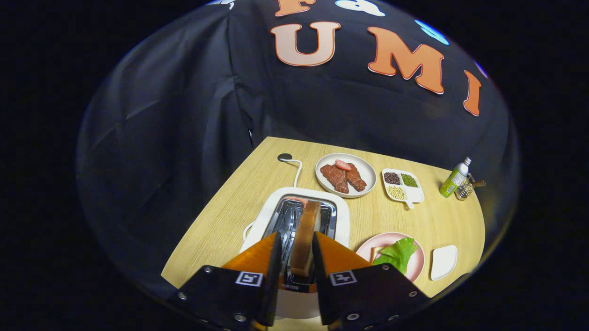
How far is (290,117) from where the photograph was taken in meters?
0.78

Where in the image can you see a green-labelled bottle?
(454,178)

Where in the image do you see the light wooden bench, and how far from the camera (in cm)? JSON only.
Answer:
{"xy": [227, 207], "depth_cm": 38.3}

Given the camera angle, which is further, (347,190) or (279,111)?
(279,111)

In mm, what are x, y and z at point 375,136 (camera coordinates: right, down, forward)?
(385, -161, 647)

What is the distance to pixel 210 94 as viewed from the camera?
59.0 centimetres

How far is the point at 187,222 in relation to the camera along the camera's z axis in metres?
0.68

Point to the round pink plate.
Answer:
(416,266)

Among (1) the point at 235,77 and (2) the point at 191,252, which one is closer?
(2) the point at 191,252

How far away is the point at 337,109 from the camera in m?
0.65

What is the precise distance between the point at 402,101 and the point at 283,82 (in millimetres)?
565

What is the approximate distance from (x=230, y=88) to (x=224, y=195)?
62.7 centimetres

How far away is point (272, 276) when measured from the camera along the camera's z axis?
0.221 feet

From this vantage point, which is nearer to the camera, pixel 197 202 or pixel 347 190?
pixel 347 190

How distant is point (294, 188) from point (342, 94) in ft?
1.90

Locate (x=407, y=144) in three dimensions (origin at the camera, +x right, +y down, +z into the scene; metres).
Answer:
(0.546, -0.126, 0.591)

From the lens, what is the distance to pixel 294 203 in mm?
211

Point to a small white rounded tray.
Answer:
[443,262]

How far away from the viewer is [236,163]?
3.039 ft

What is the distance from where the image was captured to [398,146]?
24.35 inches

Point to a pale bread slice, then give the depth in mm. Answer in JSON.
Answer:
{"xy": [375, 252], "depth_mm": 249}

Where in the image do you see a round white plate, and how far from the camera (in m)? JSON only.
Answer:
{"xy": [367, 172], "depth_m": 0.484}

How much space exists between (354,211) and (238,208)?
313mm
